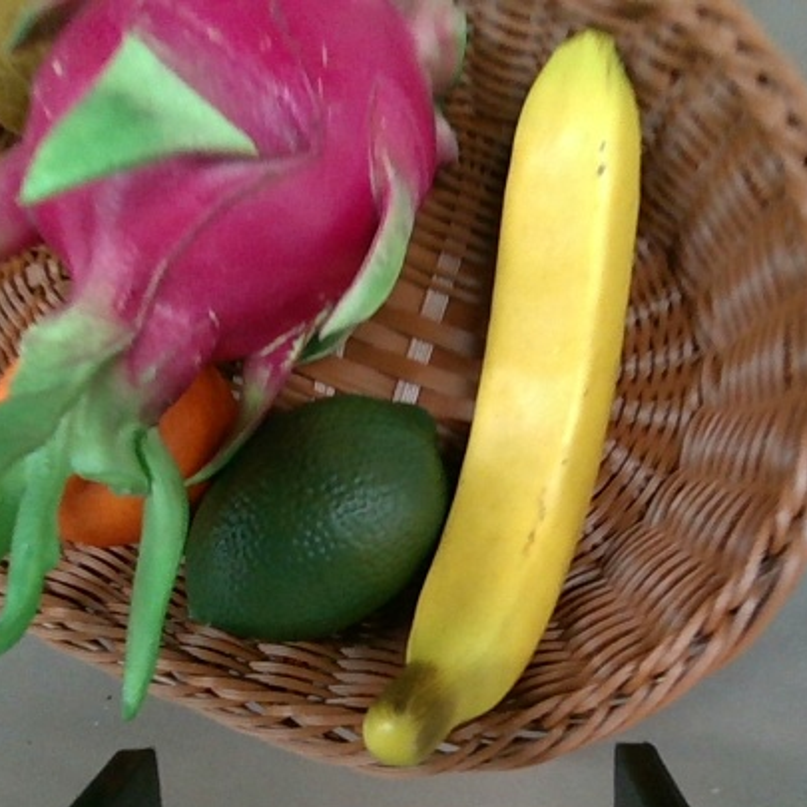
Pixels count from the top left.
Which half of the photo would a careless crop have to discard to lose the part of the oval brown wicker basket @ 750,323, right or left?
Right.
Would a rule saying the gripper must be to the right of the banana, in the camera's view, be satisfied?
No.
